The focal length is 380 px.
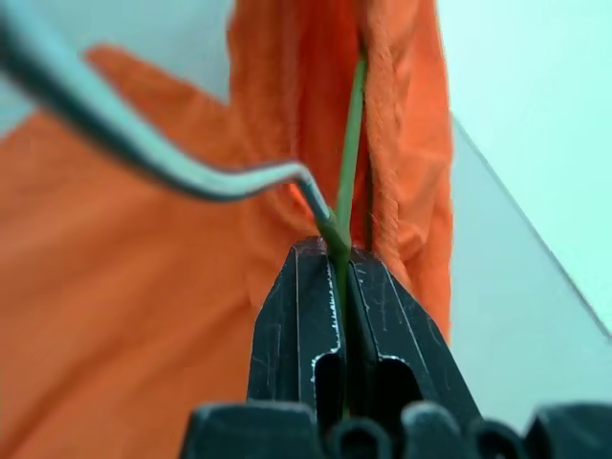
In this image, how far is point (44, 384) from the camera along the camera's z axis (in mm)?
165

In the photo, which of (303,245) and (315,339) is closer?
(315,339)

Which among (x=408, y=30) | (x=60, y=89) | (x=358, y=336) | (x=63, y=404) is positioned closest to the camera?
(x=60, y=89)

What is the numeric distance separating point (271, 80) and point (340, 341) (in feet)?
0.40

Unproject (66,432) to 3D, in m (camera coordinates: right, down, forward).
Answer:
(-0.104, 0.090, 0.164)

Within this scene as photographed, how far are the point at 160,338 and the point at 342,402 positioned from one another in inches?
5.31

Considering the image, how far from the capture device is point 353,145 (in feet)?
0.33

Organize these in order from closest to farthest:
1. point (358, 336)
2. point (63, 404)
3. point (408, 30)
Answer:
1. point (358, 336)
2. point (408, 30)
3. point (63, 404)

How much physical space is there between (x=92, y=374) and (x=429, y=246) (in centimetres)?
15.6

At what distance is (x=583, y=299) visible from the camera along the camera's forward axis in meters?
0.26

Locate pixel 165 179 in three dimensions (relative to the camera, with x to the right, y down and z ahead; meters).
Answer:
(-0.022, -0.008, 0.061)

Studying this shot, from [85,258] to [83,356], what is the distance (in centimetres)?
4.5

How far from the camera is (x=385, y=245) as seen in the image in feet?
0.30

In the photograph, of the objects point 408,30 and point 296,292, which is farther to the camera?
point 408,30

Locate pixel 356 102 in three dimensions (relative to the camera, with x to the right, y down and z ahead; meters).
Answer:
(0.015, -0.035, 0.103)

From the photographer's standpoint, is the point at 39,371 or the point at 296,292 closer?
the point at 296,292

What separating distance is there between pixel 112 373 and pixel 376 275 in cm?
15.1

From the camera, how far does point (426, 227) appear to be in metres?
0.14

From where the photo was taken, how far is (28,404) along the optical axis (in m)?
0.17

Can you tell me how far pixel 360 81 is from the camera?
0.11m

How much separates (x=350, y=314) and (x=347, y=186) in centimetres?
3.6

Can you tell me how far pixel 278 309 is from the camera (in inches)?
2.60

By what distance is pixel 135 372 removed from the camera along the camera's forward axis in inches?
6.76
